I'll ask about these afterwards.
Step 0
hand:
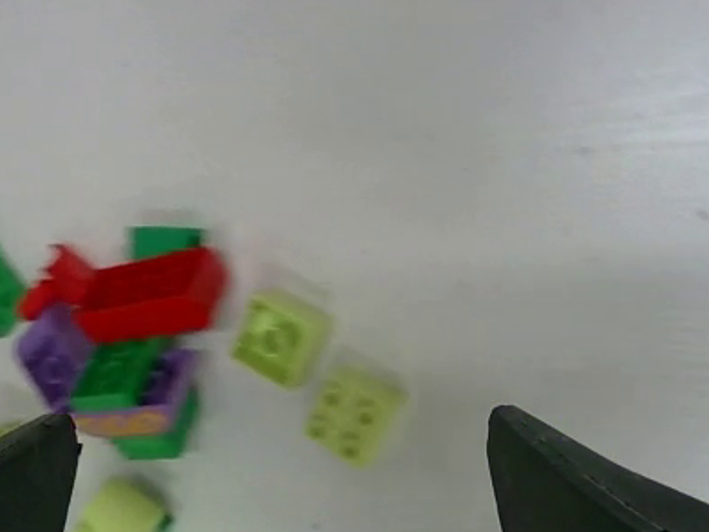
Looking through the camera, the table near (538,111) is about 10.9 inches away.
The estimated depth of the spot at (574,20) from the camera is 10.6 inches.
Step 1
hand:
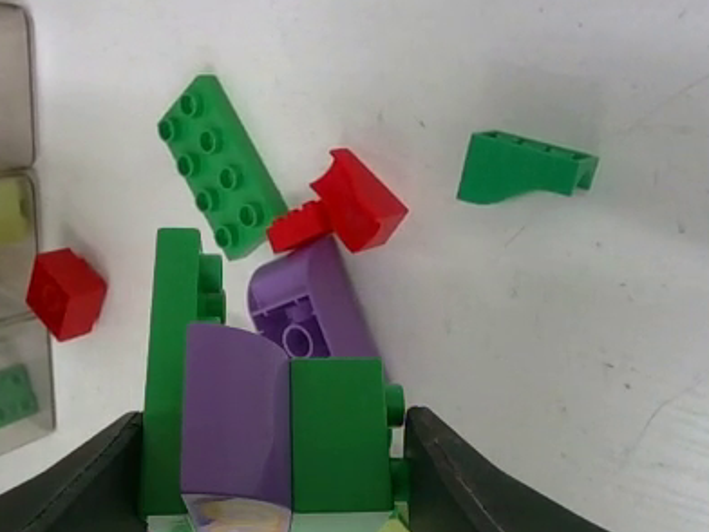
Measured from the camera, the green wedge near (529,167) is 7.8 inches away.
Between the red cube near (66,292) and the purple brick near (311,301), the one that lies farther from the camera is the red cube.
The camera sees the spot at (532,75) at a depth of 8.1 inches.
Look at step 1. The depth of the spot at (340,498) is 5.1 inches.
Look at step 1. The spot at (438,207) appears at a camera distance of 9.1 inches.
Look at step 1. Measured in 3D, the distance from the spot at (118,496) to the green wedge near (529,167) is 5.4 inches.
